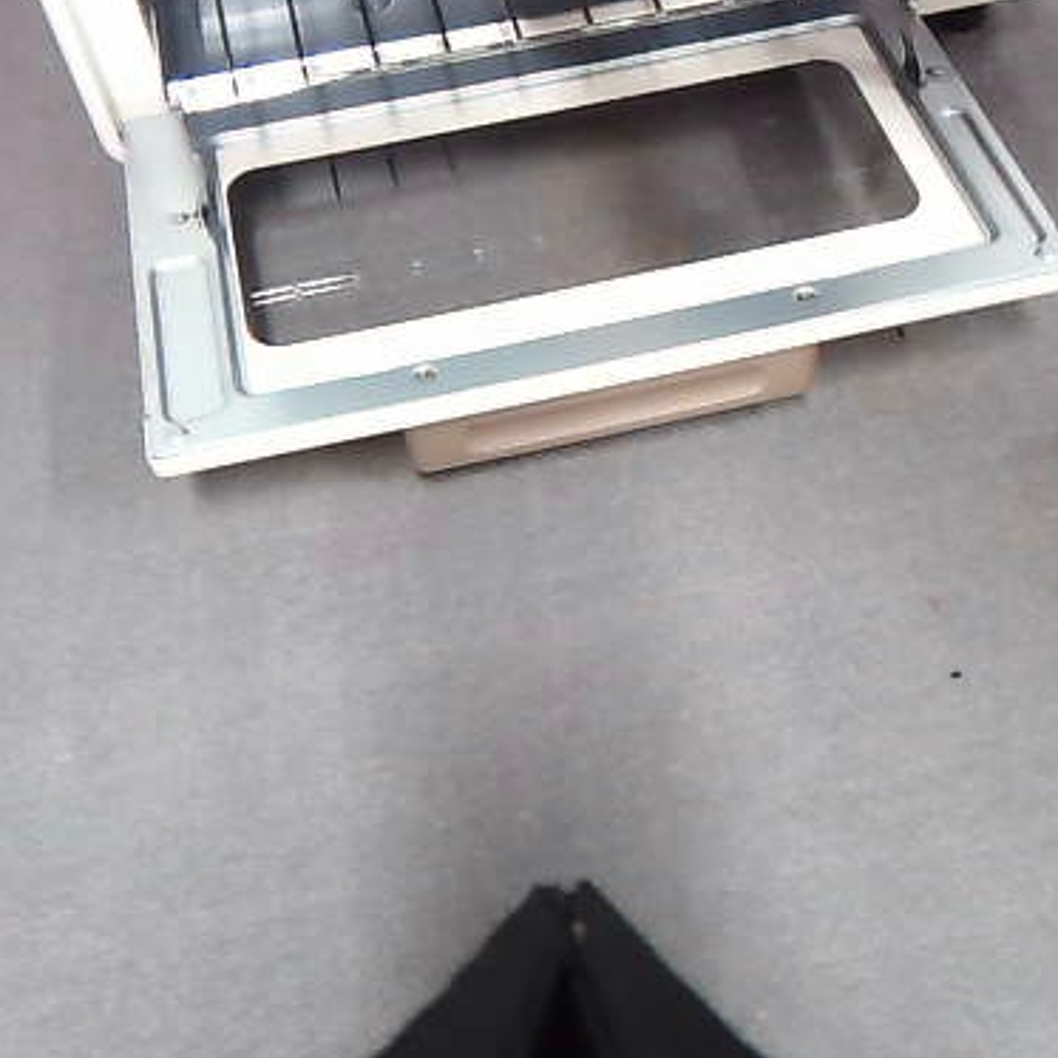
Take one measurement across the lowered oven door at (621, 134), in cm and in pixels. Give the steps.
Actual size ≈ 28.7 cm
Opposite edges: (128, 226), (956, 72)
Size in the image = √((956 - 128)² + (226 - 72)²) = 842 px
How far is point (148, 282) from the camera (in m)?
0.41
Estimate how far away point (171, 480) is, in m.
0.43
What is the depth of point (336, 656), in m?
0.40
